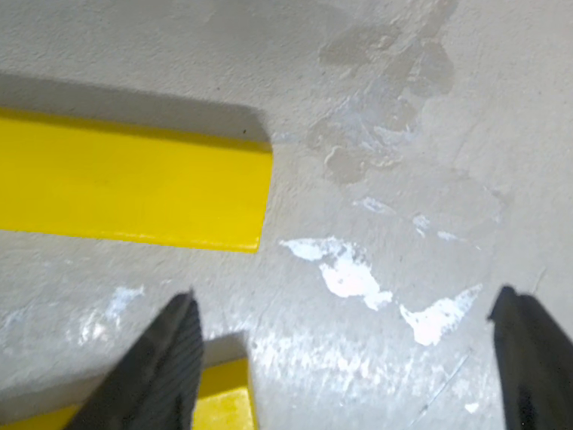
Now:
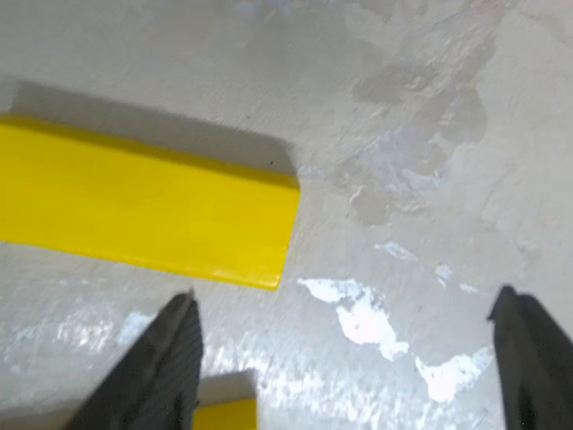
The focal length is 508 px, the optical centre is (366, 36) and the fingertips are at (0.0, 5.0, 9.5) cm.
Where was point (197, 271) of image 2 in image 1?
[179, 241]
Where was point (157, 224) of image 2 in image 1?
[135, 198]
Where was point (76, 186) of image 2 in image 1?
[50, 168]
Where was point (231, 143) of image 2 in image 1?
[203, 115]
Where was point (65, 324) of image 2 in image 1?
[54, 304]
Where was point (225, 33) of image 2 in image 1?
[188, 8]
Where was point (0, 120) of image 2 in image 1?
out of view
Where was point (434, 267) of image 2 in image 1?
[412, 218]
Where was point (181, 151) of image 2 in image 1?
[154, 127]
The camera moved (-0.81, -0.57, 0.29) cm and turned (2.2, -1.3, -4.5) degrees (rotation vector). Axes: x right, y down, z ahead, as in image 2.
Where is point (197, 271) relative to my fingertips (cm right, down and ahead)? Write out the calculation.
Match in image 1: (179, 241)
Lens distortion: small, but non-square pixels can throw off triangulation
Depth ≈ 14.9 cm
Right of the camera ≈ -5.0 cm
Down from the camera ≈ 6.5 cm
Offset = (right, down, depth) − fingertips = (-5.0, 6.5, 14.9) − (0.0, 5.0, 9.5) = (-5.0, 1.5, 5.4) cm
Between the fingers? no
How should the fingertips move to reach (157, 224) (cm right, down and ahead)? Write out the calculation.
Match in image 1: (135, 198)
Lens distortion: small
With the camera's turn undone = (135, 198) rotated by (-2.2, 1.3, 4.5) degrees = (133, 200)
Disparity in x = 133 − 157 = -24 px
Pixels from centre = 133 − 366 = -233 px
Depth = (focal length × move right − pixels from centre × move ahead) ÷ disparity = (508 × (-0.81) − (-233) × 0.29) ÷ (-24) = (-411.48 − (-67.57)) ÷ (-24) = -343.91 ÷ (-24) = 14.3 cm
Right of the camera ≈ -5.9 cm
Down from the camera ≈ 5.0 cm
Offset = (right, down, depth) − fingertips = (-5.9, 5.0, 14.3) − (0.0, 5.0, 9.5) = (-5.9, 0.0, 4.8) cm
Between the fingers? no
